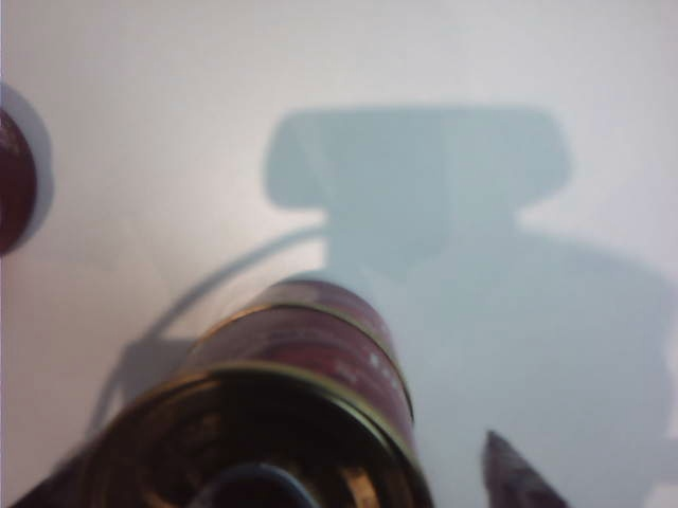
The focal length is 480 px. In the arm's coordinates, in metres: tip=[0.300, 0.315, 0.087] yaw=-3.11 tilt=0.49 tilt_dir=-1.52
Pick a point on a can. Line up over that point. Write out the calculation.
Can: at (283, 410)
Going straight down, the gripper lands at: (300, 439)
Offset right in the picture ≈ 0.000 m
Offset up in the picture ≈ 0.015 m
Picture right, in the arm's axes = (cos(yaw), sin(yaw)) = (cos(-3.11), sin(-3.11)) = (-1.000, -0.032)
Picture up, in the arm's axes = (-sin(yaw), cos(yaw)) = (0.032, -1.000)
Move = offset right · picture right + offset up · picture up = 0.000 · (-1.000, -0.032) + 0.015 · (0.032, -1.000) = (0.000, -0.015) m
New position = tip + move = (0.300, 0.315) + (0.000, -0.015) = (0.300, 0.300) m
Length of the move = √(0.000² + (-0.015)²) = 0.015 m
Lined up already (within 0.02 m)? 0.015 < 0.02, so yes
